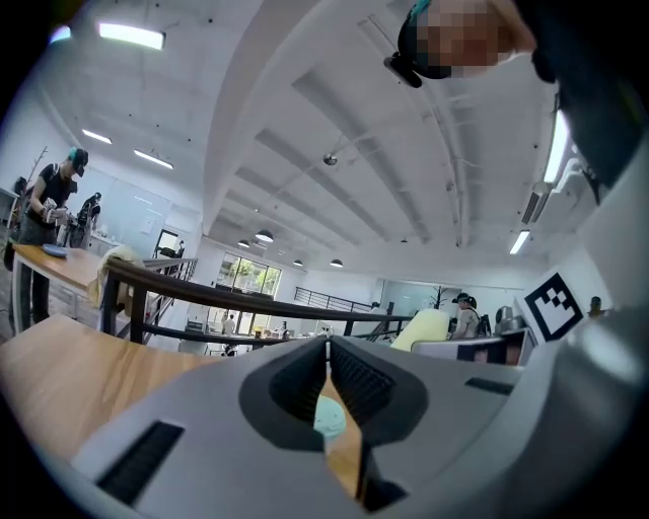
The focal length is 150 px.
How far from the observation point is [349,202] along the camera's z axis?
407.0 cm

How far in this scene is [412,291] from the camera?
499.3 cm

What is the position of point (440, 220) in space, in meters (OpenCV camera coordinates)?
(3.132, -1.076, 3.474)

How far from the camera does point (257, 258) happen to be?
6276 millimetres

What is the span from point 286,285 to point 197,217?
436.4 centimetres

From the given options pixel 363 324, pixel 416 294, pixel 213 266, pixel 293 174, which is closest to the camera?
pixel 293 174

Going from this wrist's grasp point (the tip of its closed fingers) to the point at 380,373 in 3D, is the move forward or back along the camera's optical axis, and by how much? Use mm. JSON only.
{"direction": "back", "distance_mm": 50}

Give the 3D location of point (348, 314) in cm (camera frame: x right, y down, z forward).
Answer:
(20.0, 45.6, 122.5)

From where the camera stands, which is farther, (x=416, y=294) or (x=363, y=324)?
(x=416, y=294)

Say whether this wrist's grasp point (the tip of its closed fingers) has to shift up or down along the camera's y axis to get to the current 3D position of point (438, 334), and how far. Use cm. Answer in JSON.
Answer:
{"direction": "down", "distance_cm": 3.7}

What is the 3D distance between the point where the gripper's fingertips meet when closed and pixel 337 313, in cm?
108.7

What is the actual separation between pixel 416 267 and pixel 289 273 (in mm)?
5166

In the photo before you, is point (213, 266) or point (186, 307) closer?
point (186, 307)

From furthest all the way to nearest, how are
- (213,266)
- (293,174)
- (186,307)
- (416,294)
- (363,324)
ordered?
(213,266) → (416,294) → (363,324) → (293,174) → (186,307)

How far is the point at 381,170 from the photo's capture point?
102.26 inches

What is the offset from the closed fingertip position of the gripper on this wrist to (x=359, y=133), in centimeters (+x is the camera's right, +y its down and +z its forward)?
(56.9, -214.8, 194.5)

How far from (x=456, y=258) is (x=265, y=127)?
237.86 inches

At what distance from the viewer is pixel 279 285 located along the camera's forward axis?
21.418 feet

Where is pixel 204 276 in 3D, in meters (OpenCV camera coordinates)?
(-4.871, 0.650, 5.259)

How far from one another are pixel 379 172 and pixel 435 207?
1749mm

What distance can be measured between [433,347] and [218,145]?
1.889 meters

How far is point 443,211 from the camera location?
3096mm

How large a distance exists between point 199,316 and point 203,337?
6809 millimetres

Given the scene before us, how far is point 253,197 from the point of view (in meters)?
4.507

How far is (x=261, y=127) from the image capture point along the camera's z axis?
2267 millimetres

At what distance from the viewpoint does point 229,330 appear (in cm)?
561.1

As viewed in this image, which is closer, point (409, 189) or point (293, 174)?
point (409, 189)
